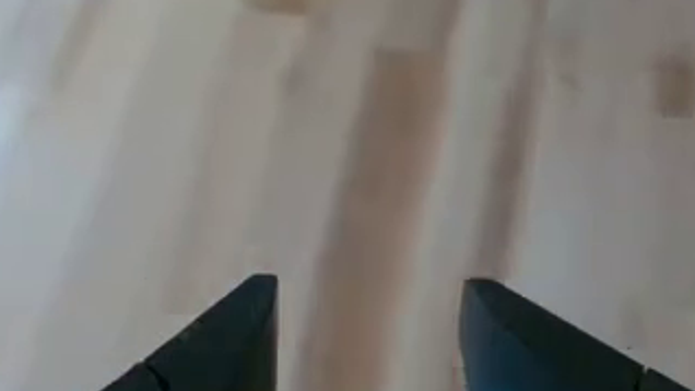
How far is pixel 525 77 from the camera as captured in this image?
1.191 feet

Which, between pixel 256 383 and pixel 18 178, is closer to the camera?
pixel 256 383

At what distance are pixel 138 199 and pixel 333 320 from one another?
0.412 ft

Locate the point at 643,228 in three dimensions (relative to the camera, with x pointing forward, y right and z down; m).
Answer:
(0.321, 0.132, 0.015)

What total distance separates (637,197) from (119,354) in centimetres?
25.4

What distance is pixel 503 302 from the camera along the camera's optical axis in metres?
0.095

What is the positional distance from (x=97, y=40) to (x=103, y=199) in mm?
110

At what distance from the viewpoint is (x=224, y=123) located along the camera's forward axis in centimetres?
38.3

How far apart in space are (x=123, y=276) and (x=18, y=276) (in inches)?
2.37

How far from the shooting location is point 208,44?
16.02 inches

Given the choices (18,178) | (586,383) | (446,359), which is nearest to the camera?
(586,383)

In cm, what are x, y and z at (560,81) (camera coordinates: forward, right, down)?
(35.8, 10.6, -5.7)

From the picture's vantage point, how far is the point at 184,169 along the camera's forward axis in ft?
1.228

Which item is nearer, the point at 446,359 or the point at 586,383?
the point at 586,383

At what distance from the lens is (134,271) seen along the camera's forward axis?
1.161 feet

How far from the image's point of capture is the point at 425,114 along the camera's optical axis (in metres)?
0.364

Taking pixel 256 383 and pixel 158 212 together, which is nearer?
pixel 256 383

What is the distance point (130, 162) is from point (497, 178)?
194mm

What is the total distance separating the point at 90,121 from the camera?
0.397 m

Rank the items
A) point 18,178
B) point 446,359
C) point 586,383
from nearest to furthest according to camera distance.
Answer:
1. point 586,383
2. point 446,359
3. point 18,178

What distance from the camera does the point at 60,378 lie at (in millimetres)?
337

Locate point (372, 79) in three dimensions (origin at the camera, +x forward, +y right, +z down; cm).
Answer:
(37.8, 1.3, -6.2)

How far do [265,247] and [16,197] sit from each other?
0.150 m
